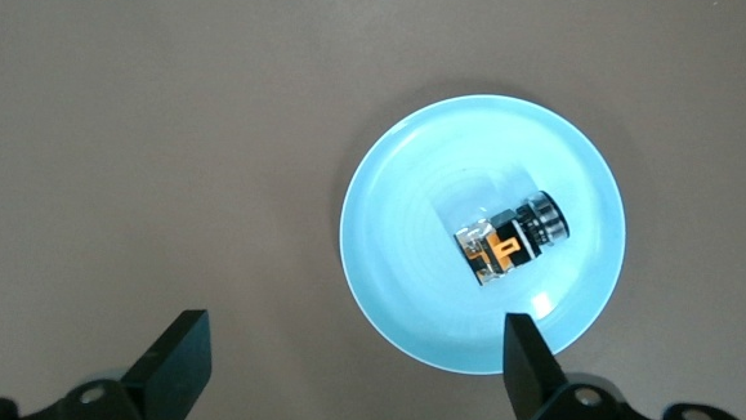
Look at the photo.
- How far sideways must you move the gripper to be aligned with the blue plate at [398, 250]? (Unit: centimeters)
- It's 1.7 cm to the right.
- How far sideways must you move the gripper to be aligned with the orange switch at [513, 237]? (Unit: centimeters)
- It's 8.8 cm to the right.
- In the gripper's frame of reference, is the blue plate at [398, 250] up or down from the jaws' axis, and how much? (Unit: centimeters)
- Shift 2.2 cm down.
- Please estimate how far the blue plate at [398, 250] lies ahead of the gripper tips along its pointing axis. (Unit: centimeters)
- Roughly 17.7 cm.
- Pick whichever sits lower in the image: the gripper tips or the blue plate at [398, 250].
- In the image, the gripper tips appear lower than the blue plate at [398, 250].
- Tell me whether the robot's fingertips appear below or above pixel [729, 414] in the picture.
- The robot's fingertips appear above pixel [729, 414] in the picture.
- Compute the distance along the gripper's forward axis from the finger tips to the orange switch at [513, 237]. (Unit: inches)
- I'd say 5.7 in.
